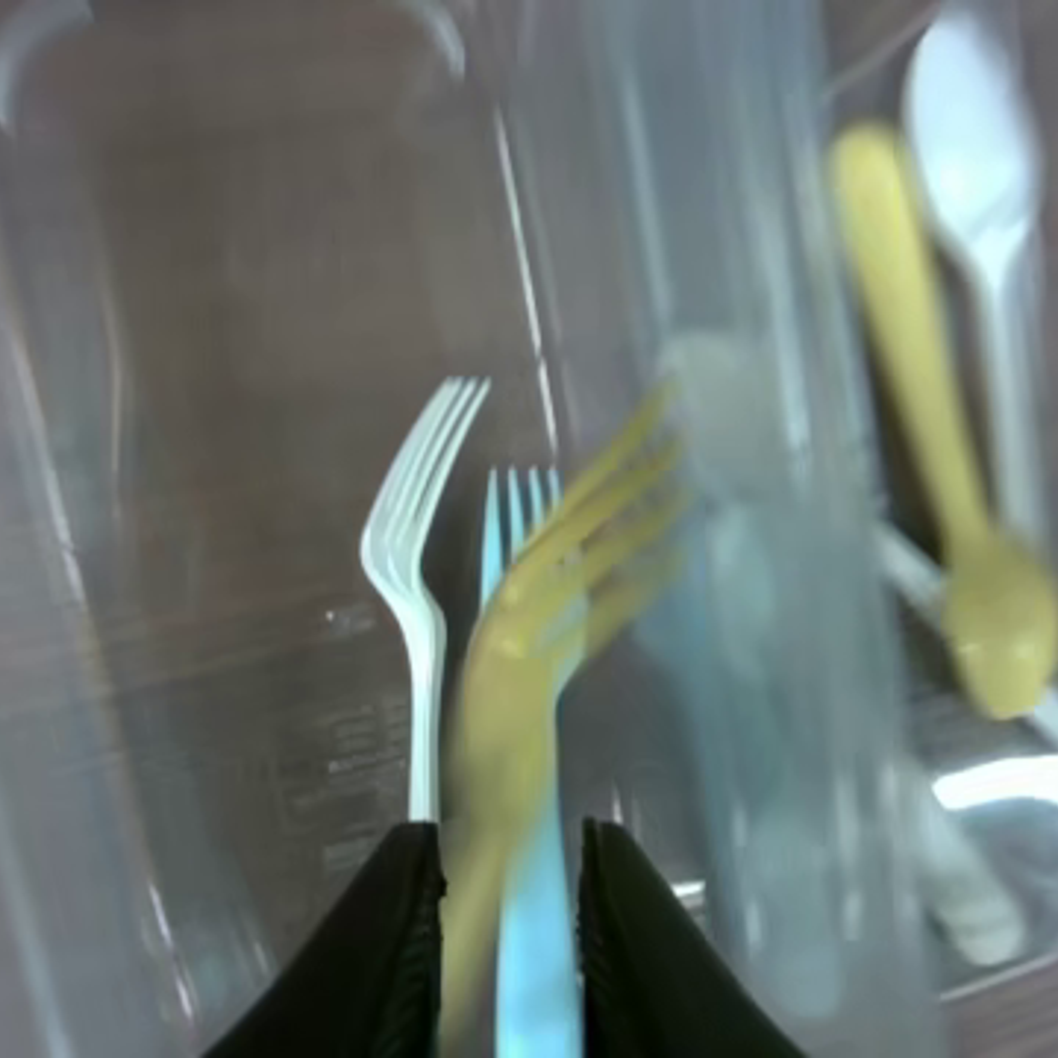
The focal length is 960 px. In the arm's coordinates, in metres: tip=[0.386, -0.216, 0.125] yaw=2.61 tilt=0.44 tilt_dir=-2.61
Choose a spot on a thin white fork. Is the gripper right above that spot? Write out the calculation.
Thin white fork: at (395, 530)
Spot straight below the gripper: (386, 631)
Gap right in the picture ~ 0.002 m
Gap up in the picture ~ 0.023 m
Picture right, in the arm's axes = (cos(yaw), sin(yaw)) = (cos(2.61), sin(2.61)) = (-0.862, 0.507)
Picture up, in the arm's axes = (-sin(yaw), cos(yaw)) = (-0.507, -0.862)
Move = gap right * picture right + gap up * picture up = 0.002 * (-0.862, 0.507) + 0.023 * (-0.507, -0.862) = (-0.013, -0.019) m
Target = tip + move = (0.386, -0.216) + (-0.013, -0.019) = (0.373, -0.235) m
Distance to move = sqrt((-0.013)**2 + (-0.019)**2) = 0.023 m
Lined up (within 0.02 m)? 0.023 >= 0.02, so no
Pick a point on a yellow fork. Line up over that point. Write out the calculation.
Yellow fork: at (598, 559)
Spot straight below the gripper: (386, 631)
Gap right in the picture ~ 0.050 m
Gap up in the picture ~ 0.017 m
Picture right, in the arm's axes = (cos(yaw), sin(yaw)) = (cos(2.61), sin(2.61)) = (-0.862, 0.507)
Picture up, in the arm's axes = (-sin(yaw), cos(yaw)) = (-0.507, -0.862)
Move = gap right * picture right + gap up * picture up = 0.050 * (-0.862, 0.507) + 0.017 * (-0.507, -0.862) = (-0.052, 0.011) m
Target = tip + move = (0.386, -0.216) + (-0.052, 0.011) = (0.334, -0.205) m
Distance to move = sqrt((-0.052)**2 + 0.011**2) = 0.053 m
Lined up before the move (within 0.02 m)? 0.053 >= 0.02, so no
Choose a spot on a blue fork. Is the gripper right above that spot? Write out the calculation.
Blue fork: at (539, 1000)
Spot straight below the gripper: (386, 631)
Gap right in the picture ~ 0.035 m
Gap up in the picture ~ -0.089 m
Picture right, in the arm's axes = (cos(yaw), sin(yaw)) = (cos(2.61), sin(2.61)) = (-0.862, 0.507)
Picture up, in the arm's axes = (-sin(yaw), cos(yaw)) = (-0.507, -0.862)
Move = gap right * picture right + gap up * picture up = 0.035 * (-0.862, 0.507) + (-0.089) * (-0.507, -0.862) = (0.015, 0.094) m
Target = tip + move = (0.386, -0.216) + (0.015, 0.094) = (0.401, -0.122) m
Distance to move = sqrt(0.015**2 + 0.094**2) = 0.095 m
Lined up (within 0.02 m)? 0.095 >= 0.02, so no
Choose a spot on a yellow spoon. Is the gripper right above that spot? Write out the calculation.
Yellow spoon: at (1003, 606)
Spot straight below the gripper: (386, 631)
Gap right in the picture ~ 0.158 m
Gap up in the picture ~ 0.004 m
Picture right, in the arm's axes = (cos(yaw), sin(yaw)) = (cos(2.61), sin(2.61)) = (-0.862, 0.507)
Picture up, in the arm's axes = (-sin(yaw), cos(yaw)) = (-0.507, -0.862)
Move = gap right * picture right + gap up * picture up = 0.158 * (-0.862, 0.507) + 0.004 * (-0.507, -0.862) = (-0.138, 0.077) m
Target = tip + move = (0.386, -0.216) + (-0.138, 0.077) = (0.248, -0.139) m
Distance to move = sqrt((-0.138)**2 + 0.077**2) = 0.158 m
Lined up (within 0.02 m)? 0.158 >= 0.02, so no
